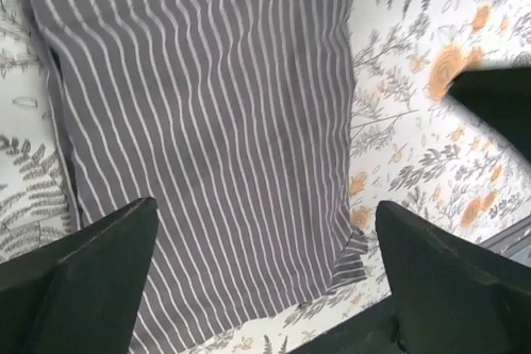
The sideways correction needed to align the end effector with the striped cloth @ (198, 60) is 3.1 centimeters to the left.
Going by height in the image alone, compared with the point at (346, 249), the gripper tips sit higher.
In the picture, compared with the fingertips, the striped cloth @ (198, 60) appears higher.
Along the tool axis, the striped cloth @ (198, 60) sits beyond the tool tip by 7.4 centimeters.
